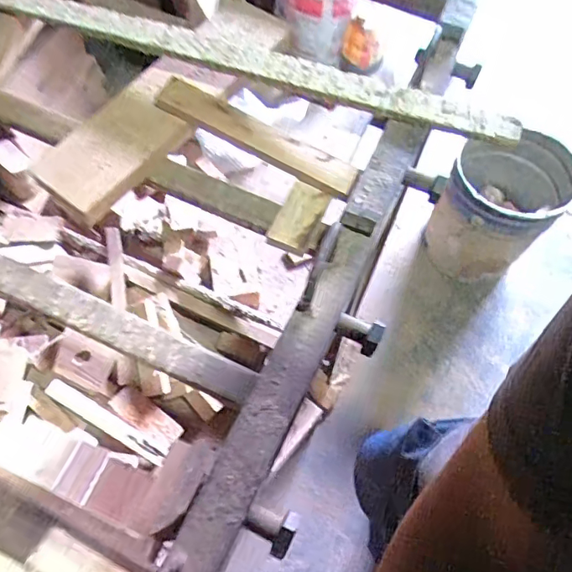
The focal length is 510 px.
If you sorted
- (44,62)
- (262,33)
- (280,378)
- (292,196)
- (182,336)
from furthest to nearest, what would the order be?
(44,62), (182,336), (262,33), (292,196), (280,378)

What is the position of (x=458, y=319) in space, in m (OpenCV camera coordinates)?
(0.501, 0.096, 1.486)

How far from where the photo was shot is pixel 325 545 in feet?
4.003

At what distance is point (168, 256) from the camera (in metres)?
1.316

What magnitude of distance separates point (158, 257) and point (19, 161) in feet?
1.428

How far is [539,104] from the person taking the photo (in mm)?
964

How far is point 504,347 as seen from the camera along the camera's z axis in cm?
142.8

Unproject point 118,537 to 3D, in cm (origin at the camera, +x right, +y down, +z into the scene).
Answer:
(-15.8, 23.7, 48.3)

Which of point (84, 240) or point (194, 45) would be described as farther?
point (84, 240)

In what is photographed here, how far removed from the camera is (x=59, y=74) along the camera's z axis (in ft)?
4.811

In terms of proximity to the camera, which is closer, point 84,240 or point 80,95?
point 84,240

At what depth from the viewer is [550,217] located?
3.811ft

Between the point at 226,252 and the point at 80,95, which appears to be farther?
the point at 80,95

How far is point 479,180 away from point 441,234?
0.162 meters

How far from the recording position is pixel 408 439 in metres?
0.654

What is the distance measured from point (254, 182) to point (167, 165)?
28.76 inches

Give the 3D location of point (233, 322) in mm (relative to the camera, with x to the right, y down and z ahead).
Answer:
(-136, 95, 1330)

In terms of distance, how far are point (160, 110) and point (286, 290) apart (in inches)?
29.20

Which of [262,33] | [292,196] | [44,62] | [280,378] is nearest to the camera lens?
[280,378]

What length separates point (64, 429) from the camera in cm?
117.3

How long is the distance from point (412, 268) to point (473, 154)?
0.370 m

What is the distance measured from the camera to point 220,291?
1.365m

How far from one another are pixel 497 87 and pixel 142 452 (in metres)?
1.039
